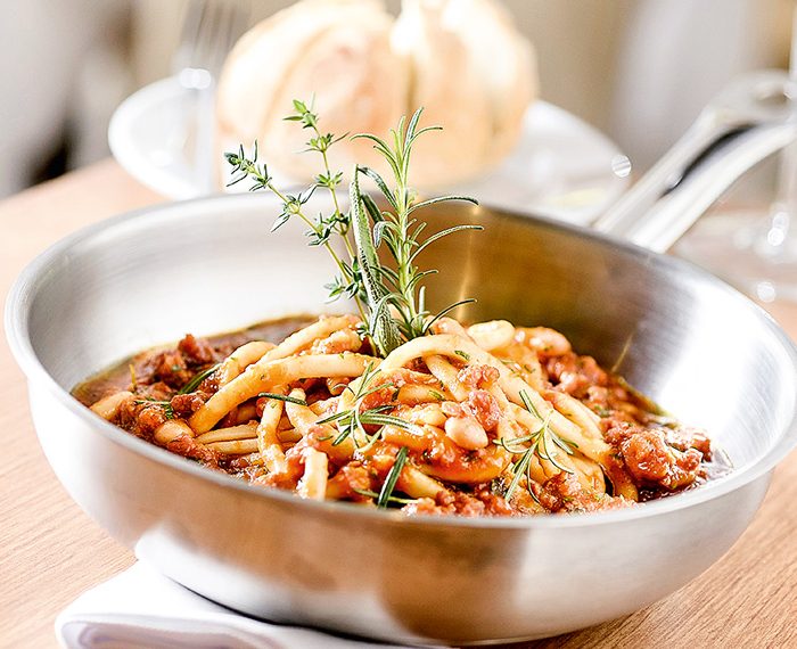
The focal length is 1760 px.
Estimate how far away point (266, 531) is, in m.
0.339
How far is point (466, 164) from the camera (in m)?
0.660
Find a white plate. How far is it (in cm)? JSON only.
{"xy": [518, 182], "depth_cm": 69.1}
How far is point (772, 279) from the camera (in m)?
0.637
